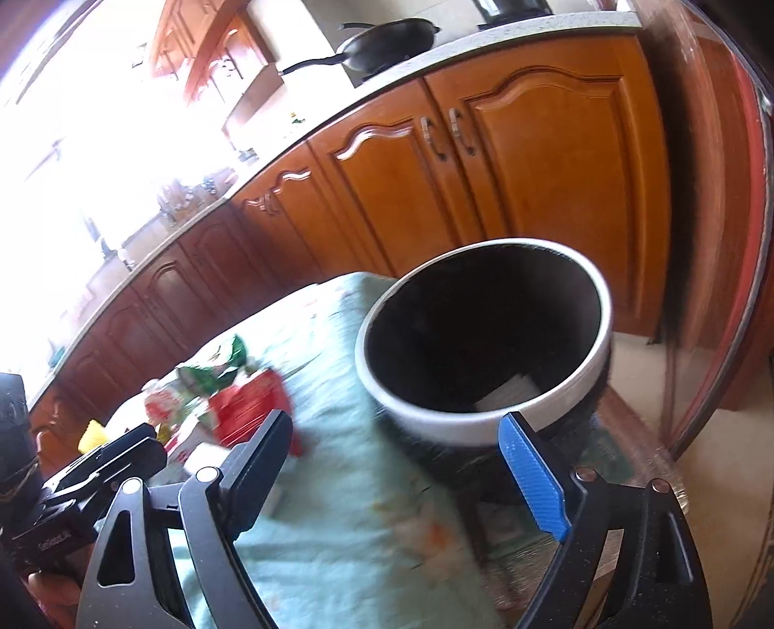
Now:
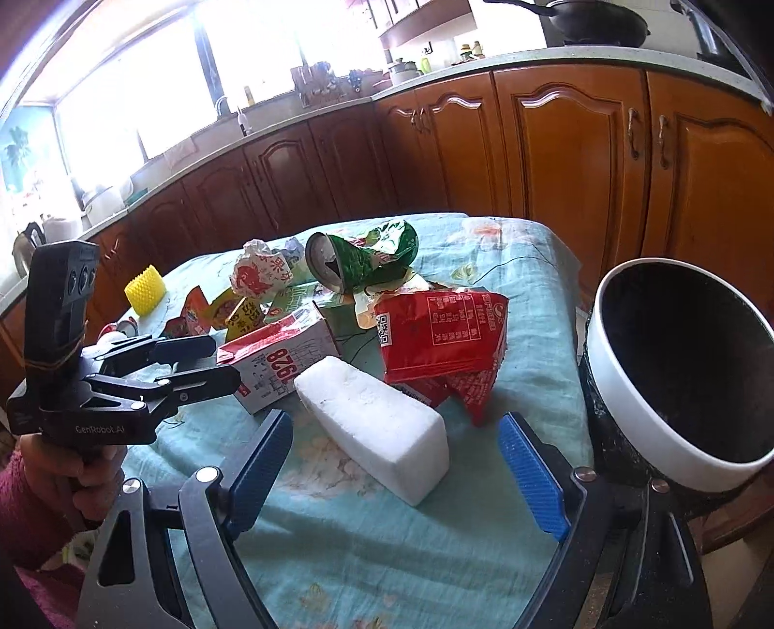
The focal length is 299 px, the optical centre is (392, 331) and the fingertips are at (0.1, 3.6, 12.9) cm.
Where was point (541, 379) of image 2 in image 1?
[330, 410]
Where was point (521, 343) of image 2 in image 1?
[318, 390]
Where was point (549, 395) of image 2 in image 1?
[338, 419]
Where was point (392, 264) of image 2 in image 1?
[228, 370]
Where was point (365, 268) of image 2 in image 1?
[213, 380]
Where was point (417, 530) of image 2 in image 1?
[272, 532]
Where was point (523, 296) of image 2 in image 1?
[325, 351]
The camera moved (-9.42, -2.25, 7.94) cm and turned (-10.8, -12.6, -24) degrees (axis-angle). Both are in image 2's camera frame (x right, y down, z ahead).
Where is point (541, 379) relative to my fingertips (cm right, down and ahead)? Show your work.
Match in image 1: (330, 410)
Lens distortion: too large to triangulate
Estimated depth ≈ 15.4 cm
Right of the camera ≈ 8.5 cm
Down from the camera ≈ 2.7 cm
From the fingertips = (right, down, depth) - fingertips = (8.5, 2.7, 15.4) - (0.1, 3.6, 12.9) = (8.4, -0.9, 2.5) cm
Between the fingers? no
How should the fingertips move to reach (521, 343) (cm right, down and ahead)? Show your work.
Match in image 1: (318, 390)
Lens distortion: too large to triangulate
Estimated depth ≈ 17.8 cm
Right of the camera ≈ 8.2 cm
Down from the camera ≈ 0.8 cm
From the fingertips = (right, down, depth) - fingertips = (8.2, 0.8, 17.8) - (0.1, 3.6, 12.9) = (8.1, -2.8, 4.9) cm
Between the fingers? no
